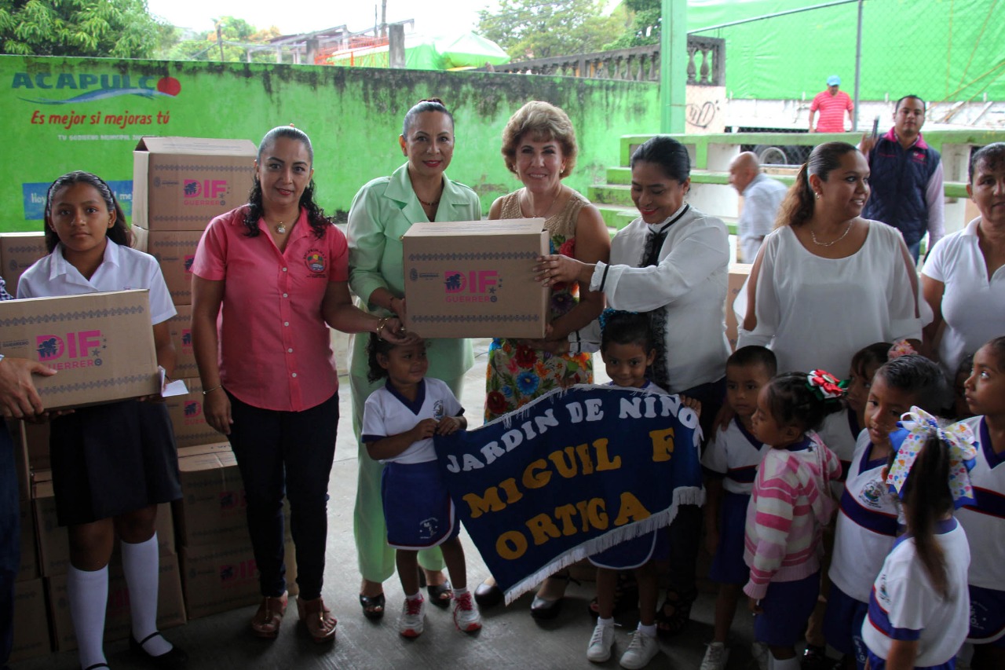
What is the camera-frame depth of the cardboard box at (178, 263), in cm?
306.8
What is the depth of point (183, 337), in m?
3.158
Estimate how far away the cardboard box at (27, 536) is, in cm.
264.6
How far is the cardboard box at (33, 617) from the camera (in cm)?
267.2
